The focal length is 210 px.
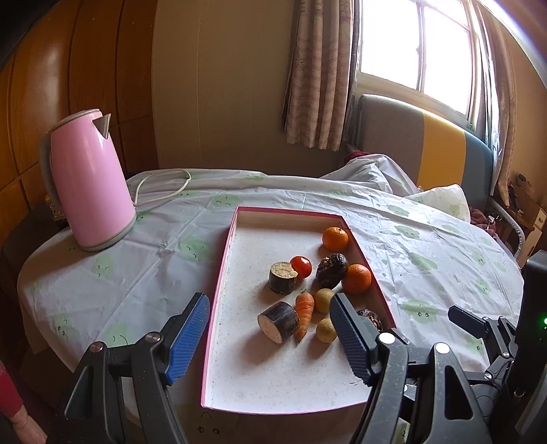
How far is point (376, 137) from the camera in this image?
3.001 ft

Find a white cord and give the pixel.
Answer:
(185, 184)

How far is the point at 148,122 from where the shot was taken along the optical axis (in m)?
1.256

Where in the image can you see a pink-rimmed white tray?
[222, 283]

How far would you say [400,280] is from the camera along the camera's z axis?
276mm

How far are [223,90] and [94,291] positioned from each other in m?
1.399

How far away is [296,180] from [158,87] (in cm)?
150.8

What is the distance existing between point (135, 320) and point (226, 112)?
1.396 m

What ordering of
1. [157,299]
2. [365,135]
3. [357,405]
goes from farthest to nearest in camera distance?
[365,135]
[157,299]
[357,405]

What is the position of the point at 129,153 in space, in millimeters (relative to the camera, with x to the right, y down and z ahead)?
(-983, -597, 1153)

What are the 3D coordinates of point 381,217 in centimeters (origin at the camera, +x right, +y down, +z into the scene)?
(25.3, -4.8, 42.3)

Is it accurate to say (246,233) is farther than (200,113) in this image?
No

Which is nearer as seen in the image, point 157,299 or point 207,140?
point 157,299

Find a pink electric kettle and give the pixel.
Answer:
(87, 181)

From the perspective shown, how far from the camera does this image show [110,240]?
0.295 meters

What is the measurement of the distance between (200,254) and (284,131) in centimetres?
113.2

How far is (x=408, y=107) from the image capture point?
2.659ft

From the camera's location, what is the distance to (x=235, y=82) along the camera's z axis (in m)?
1.080

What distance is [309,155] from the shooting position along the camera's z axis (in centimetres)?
125.5

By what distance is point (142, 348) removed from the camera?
2.57 inches
